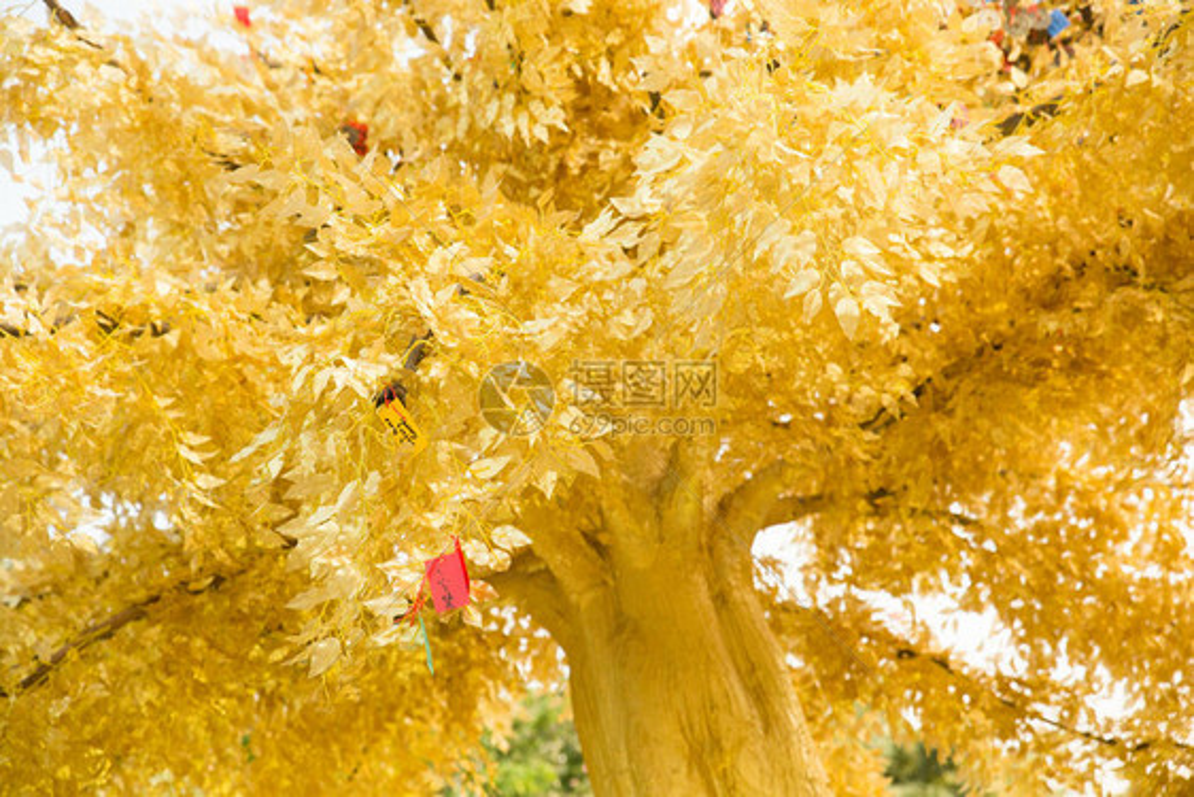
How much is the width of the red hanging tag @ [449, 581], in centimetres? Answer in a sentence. The red hanging tag @ [449, 581] is approximately 5.3 centimetres in width.
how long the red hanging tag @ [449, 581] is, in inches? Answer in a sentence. The longest side of the red hanging tag @ [449, 581] is approximately 3.7 inches.
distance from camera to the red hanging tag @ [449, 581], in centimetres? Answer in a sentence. Relative to the camera, the red hanging tag @ [449, 581] sits at a depth of 217.9 centimetres.
